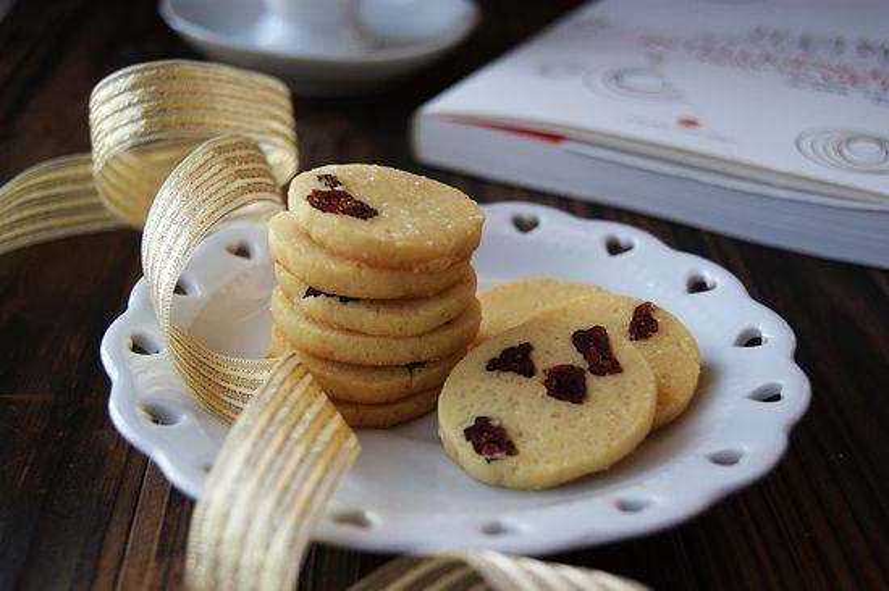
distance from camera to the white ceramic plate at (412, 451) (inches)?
16.7 inches

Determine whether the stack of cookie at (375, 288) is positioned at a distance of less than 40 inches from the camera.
yep

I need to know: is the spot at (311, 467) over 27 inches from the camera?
nope

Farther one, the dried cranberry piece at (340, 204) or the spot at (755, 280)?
the spot at (755, 280)

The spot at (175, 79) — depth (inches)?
20.0 inches

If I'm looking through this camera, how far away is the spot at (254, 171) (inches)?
19.1 inches

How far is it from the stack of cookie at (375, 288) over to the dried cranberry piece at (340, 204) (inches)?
1.0 inches

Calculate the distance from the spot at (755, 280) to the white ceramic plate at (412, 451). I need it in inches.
6.2 inches

